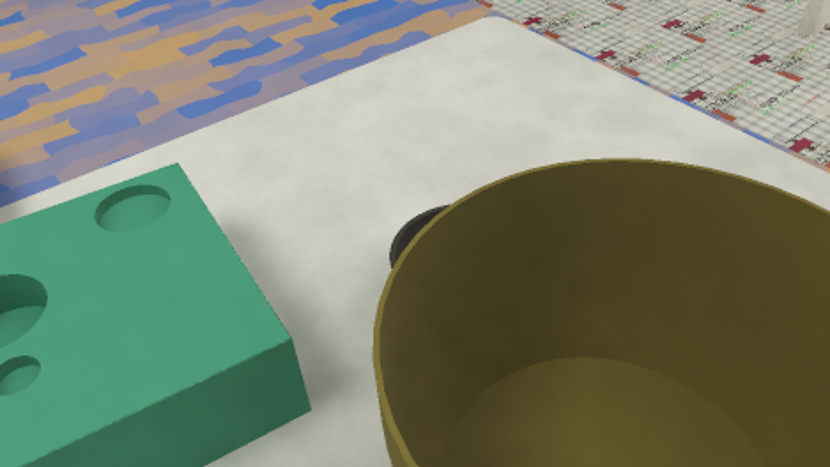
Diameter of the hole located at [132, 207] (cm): 3.8 cm
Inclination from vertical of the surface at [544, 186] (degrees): 0°
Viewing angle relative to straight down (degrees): 49°
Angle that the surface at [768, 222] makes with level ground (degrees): 89°
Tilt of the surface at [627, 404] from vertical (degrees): 90°
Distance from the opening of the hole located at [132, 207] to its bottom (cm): 0.7 cm
